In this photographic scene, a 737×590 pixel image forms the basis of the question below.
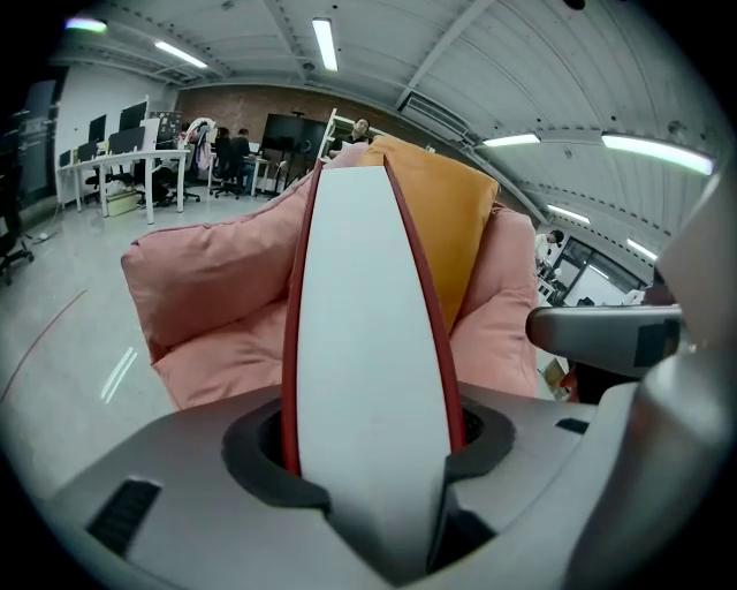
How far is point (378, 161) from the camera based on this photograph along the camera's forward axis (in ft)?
1.202

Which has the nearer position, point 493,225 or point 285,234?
point 285,234

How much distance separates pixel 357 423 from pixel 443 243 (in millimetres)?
339

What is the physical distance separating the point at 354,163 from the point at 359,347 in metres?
0.527

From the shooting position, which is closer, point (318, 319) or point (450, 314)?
point (318, 319)

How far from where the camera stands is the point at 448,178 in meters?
0.342

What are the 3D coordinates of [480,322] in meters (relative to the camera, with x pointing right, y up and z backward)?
(0.213, -0.052, -0.301)

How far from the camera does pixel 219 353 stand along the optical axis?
20.0 centimetres

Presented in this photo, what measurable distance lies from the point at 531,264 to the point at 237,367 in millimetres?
613

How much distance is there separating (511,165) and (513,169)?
0.662ft

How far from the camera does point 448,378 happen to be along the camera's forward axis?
0.165 ft

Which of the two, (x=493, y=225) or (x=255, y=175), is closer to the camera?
(x=493, y=225)

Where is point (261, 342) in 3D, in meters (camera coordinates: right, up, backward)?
(-0.188, -0.083, -0.268)

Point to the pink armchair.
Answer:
[207, 288]

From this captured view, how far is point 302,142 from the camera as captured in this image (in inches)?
98.45

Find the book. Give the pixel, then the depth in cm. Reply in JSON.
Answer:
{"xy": [366, 310], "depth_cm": 6.1}

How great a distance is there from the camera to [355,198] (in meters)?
0.091

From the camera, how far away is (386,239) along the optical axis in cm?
7.6

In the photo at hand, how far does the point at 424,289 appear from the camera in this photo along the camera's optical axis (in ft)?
0.211
